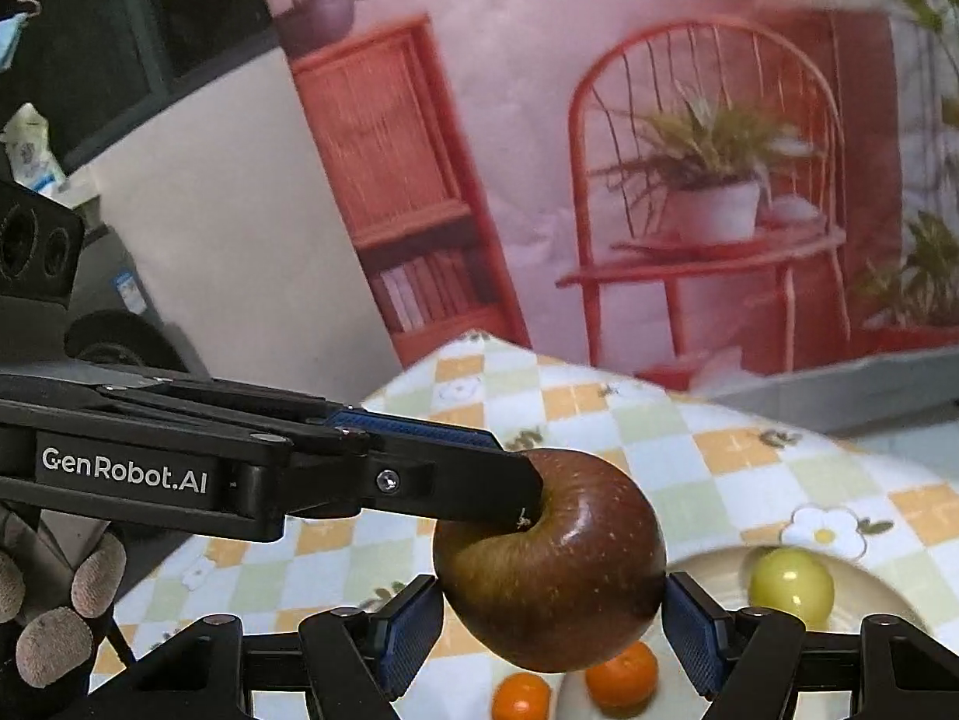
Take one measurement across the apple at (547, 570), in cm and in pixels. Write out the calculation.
True size: about 5.3 cm
Endpoints: (479, 641), (634, 482)
Apparent size = sqrt((634 - 479)^2 + (641 - 482)^2) = 222 px
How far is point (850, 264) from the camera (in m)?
0.820
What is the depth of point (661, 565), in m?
0.137
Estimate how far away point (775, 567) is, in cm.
27.6
